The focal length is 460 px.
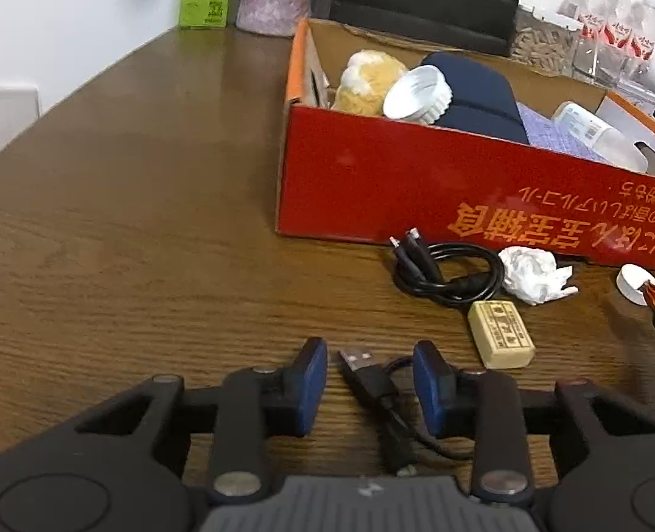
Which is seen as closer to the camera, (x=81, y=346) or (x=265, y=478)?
(x=265, y=478)

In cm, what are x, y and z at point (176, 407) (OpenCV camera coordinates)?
(-3.3, 3.0, 9.0)

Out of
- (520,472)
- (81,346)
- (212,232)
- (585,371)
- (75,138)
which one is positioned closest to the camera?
(520,472)

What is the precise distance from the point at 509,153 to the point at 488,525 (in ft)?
0.596

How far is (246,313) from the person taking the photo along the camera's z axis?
7.53 inches

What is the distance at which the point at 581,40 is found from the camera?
0.555 m

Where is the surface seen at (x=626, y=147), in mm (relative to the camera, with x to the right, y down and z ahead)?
(258, -101, 323)

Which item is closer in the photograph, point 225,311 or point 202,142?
point 225,311

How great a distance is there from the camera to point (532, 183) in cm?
20.7

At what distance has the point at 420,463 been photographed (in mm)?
147

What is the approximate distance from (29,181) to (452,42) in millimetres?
551

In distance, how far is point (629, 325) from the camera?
0.214m

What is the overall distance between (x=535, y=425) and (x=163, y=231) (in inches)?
7.64

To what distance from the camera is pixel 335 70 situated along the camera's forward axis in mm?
386

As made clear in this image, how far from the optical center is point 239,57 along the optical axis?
0.477m

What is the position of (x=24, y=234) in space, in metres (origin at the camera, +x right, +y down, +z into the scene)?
(-0.164, -0.014, 0.205)

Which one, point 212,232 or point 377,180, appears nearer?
point 377,180

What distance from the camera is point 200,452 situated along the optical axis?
0.463 feet

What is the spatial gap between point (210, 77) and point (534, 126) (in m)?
0.304

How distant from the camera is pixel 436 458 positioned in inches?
5.87

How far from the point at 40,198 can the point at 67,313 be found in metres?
0.099

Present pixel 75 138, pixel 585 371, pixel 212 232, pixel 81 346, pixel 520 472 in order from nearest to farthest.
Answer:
1. pixel 520 472
2. pixel 81 346
3. pixel 585 371
4. pixel 212 232
5. pixel 75 138

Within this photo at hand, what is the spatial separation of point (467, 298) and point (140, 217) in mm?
173
